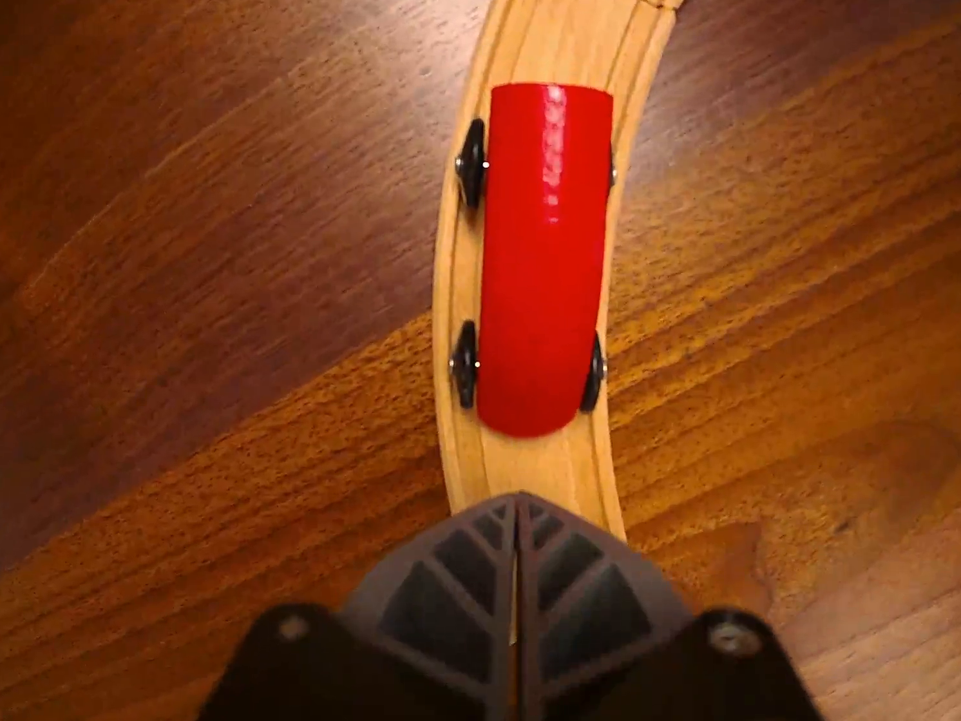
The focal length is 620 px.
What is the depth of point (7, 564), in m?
0.155
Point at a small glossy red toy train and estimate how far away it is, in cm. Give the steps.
Pixel: (538, 171)
Edge pixels: (528, 437), (537, 83)
Size in the image = √((537 − 528)² + (437 − 83)²) = 354 px
Physical size ≈ 6.6 cm
Distance from the camera = focal length × physical size / size in the image = 620 × 6.6 / 354 = 11.6 cm
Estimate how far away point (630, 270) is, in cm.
15.5
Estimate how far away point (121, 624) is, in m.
0.159
